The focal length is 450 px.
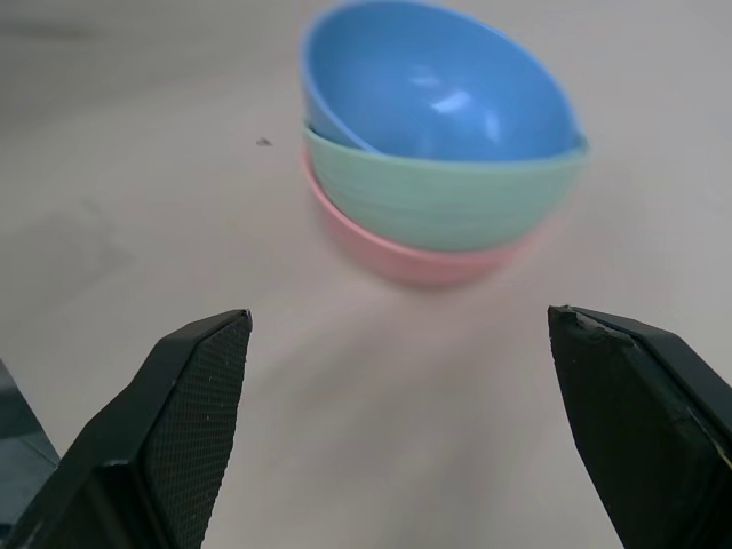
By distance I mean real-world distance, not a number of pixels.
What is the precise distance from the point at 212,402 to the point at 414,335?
155 millimetres

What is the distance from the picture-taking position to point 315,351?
208mm

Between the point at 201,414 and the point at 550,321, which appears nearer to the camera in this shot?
the point at 201,414

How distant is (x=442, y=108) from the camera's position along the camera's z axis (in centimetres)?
27.1

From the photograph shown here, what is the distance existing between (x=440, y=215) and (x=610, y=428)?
12.4 centimetres

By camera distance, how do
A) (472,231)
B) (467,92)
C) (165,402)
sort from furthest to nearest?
(467,92) > (472,231) > (165,402)

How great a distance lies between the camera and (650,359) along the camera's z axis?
0.226 ft

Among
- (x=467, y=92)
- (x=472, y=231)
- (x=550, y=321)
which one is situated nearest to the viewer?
(x=550, y=321)

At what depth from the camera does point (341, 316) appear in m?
0.223

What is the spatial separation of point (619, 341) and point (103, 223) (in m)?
0.246

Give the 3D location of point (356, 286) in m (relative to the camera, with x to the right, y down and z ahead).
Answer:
(-0.002, 0.007, 0.235)

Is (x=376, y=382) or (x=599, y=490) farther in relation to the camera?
(x=376, y=382)

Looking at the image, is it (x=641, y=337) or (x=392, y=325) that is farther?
(x=392, y=325)

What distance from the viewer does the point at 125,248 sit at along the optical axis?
0.757 ft

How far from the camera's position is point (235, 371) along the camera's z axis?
89 millimetres

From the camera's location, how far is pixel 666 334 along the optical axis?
7.4 cm

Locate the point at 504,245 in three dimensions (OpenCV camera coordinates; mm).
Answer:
(67, -13, 210)

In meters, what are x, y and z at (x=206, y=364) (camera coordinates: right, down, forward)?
(-0.026, 0.015, 0.075)

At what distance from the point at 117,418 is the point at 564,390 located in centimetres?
8.1

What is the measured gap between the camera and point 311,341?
0.692 feet

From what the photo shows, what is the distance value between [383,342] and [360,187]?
76 mm

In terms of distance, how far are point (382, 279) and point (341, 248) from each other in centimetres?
2.9

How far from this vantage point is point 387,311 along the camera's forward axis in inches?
8.99
